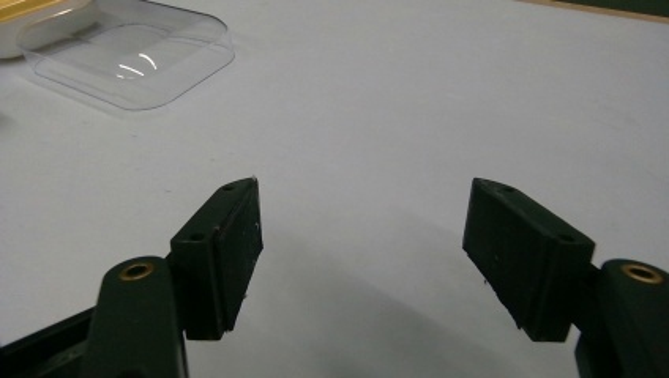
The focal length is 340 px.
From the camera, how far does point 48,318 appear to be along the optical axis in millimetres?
159

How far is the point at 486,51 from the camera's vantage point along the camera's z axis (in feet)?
1.085

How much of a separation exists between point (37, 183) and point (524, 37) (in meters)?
0.436

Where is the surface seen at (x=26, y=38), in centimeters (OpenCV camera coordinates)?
(-27.1, -13.3, 30.1)

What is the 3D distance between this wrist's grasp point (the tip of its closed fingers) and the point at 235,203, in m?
0.044

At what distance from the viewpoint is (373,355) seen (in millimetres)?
149

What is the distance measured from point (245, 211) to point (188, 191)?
5.51 inches

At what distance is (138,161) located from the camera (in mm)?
229

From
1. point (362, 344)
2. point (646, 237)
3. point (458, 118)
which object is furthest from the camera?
point (458, 118)

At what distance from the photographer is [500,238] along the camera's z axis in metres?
0.087

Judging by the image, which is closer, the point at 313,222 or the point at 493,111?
the point at 313,222

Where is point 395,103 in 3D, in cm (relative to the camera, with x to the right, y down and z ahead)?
(4.9, -6.8, 27.3)

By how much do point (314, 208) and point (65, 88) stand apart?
0.251 metres

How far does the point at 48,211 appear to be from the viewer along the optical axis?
0.658 feet

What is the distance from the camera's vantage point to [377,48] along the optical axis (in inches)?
13.15

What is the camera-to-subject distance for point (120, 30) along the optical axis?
1.064 ft

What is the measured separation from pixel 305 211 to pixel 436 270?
0.079 metres

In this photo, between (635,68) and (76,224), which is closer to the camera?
(76,224)

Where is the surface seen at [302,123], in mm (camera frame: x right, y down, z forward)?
(-24, -48, 256)

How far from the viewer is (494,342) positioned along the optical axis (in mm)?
152

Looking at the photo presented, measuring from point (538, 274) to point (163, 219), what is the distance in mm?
188

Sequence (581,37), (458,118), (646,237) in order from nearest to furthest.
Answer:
(646,237) < (458,118) < (581,37)

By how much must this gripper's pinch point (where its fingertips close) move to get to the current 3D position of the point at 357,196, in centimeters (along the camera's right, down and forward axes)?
(0.5, -0.2, 9.6)

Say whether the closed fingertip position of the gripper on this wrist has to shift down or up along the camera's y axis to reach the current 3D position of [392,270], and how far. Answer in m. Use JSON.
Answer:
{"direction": "down", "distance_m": 0.035}

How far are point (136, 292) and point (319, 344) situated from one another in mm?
109

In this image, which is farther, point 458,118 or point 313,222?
point 458,118

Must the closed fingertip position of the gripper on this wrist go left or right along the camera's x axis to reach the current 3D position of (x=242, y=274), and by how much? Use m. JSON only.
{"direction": "left", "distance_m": 0.031}
